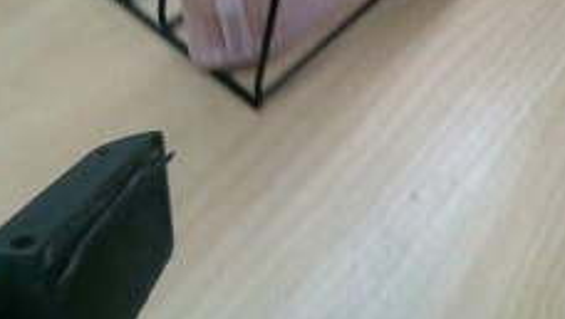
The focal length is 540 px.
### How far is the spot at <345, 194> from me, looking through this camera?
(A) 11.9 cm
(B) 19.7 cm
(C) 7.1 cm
(B)

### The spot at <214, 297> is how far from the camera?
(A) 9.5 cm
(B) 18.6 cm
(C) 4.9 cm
(B)

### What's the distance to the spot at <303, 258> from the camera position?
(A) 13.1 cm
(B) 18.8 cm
(B)

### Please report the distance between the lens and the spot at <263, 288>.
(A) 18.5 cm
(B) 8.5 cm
(A)

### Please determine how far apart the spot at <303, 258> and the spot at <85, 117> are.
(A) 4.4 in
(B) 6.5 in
(A)

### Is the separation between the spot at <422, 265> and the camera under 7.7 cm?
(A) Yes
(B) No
(B)

